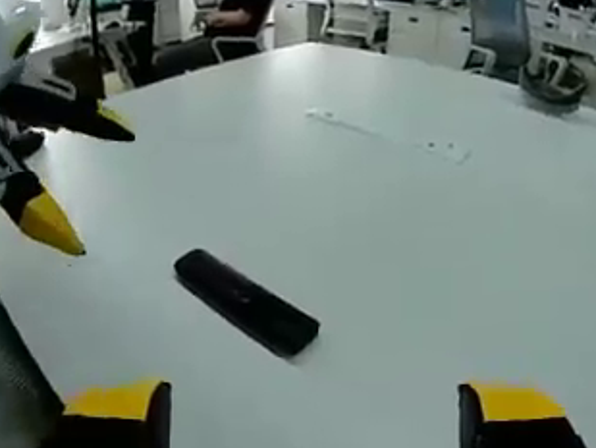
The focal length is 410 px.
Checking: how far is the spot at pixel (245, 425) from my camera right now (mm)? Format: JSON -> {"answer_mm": 257}
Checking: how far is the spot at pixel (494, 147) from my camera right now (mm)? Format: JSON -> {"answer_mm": 616}
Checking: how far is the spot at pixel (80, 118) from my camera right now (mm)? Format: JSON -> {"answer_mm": 288}
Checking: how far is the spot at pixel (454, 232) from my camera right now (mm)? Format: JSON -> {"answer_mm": 432}
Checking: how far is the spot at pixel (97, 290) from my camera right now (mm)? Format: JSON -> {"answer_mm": 364}
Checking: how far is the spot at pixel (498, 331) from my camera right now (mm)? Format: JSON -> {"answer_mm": 315}
